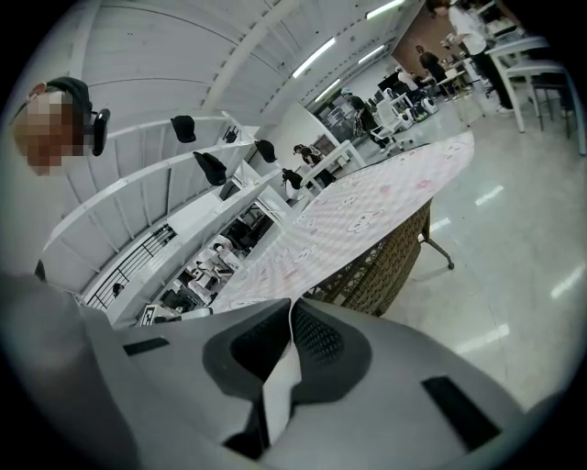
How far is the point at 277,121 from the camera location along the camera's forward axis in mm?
2418

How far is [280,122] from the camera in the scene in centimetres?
247.3

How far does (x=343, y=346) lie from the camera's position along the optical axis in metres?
0.056

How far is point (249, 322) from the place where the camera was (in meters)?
0.069

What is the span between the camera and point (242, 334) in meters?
0.060

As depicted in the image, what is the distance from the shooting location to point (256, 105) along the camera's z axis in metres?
1.793

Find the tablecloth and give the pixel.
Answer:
(366, 211)

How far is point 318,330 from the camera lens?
7.3 cm

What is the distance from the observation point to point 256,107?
185.1cm
